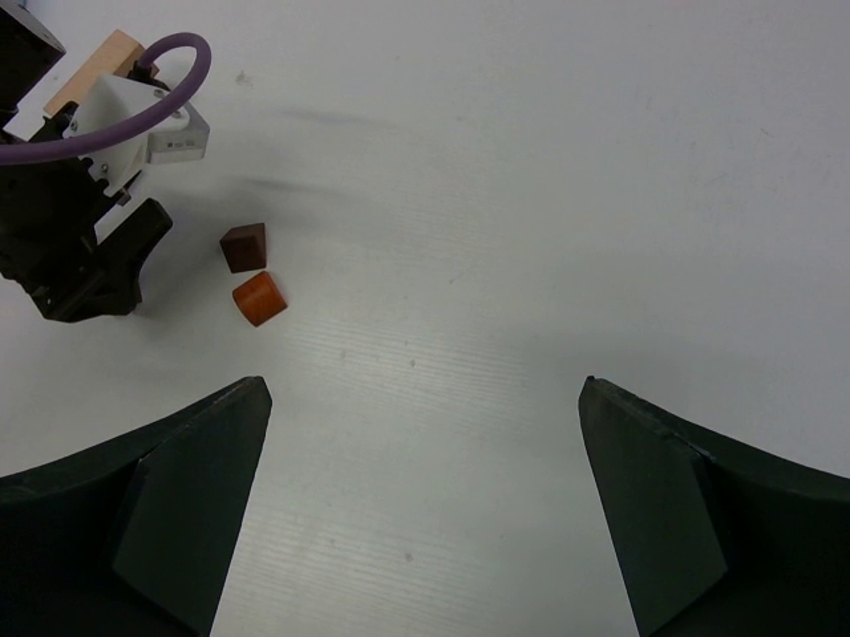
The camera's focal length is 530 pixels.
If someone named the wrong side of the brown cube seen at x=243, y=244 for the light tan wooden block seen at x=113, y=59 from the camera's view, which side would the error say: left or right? right
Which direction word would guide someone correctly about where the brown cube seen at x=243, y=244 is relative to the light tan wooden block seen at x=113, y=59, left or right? right
